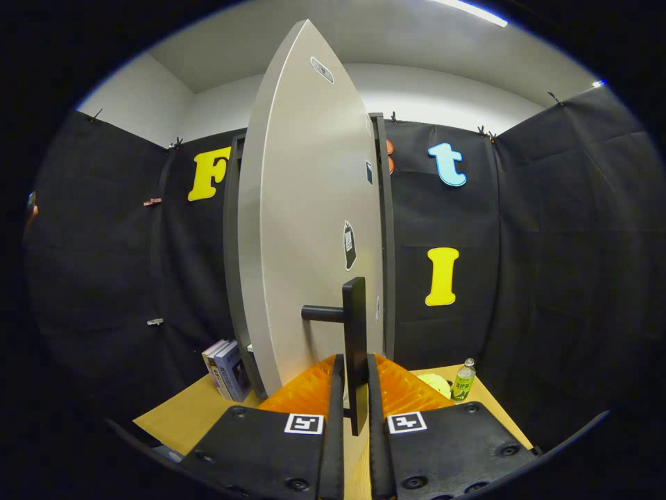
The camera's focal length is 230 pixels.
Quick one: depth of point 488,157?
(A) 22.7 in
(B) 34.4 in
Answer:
B
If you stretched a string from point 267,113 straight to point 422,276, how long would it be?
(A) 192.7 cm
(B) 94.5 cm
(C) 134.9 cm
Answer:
B
